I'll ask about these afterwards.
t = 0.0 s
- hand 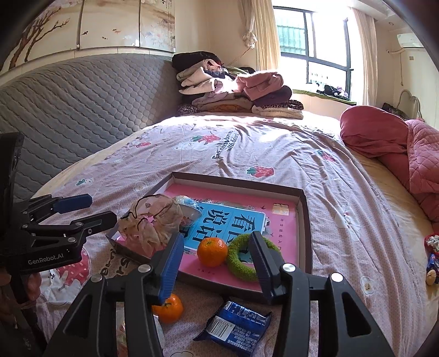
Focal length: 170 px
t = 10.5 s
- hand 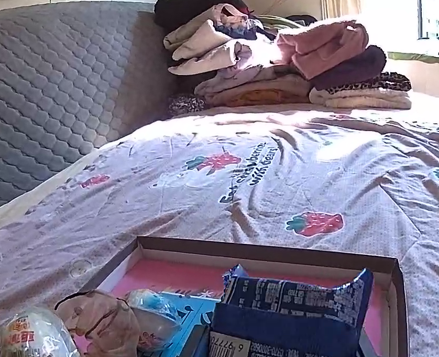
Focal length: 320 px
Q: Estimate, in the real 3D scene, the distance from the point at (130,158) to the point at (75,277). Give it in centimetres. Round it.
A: approx. 44 cm
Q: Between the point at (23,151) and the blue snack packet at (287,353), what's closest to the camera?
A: the blue snack packet at (287,353)
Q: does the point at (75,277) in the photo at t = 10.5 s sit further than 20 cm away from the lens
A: yes
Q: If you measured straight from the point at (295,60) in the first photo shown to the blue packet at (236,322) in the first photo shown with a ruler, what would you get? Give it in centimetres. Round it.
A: approx. 365 cm
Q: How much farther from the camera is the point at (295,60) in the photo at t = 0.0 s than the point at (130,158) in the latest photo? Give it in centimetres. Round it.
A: 145 cm
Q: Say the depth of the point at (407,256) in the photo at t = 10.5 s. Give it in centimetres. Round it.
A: approx. 30 cm
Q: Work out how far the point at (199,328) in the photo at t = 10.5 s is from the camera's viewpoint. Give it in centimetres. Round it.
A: approx. 11 cm
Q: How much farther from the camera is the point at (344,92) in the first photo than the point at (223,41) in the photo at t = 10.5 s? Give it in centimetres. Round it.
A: 72 cm
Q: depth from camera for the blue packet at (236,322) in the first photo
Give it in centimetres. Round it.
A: approx. 13 cm
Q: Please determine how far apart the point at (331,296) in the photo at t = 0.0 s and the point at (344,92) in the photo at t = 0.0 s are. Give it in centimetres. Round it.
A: approx. 347 cm
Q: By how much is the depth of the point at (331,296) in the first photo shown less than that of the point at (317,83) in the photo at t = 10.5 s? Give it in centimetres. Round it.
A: 106 cm
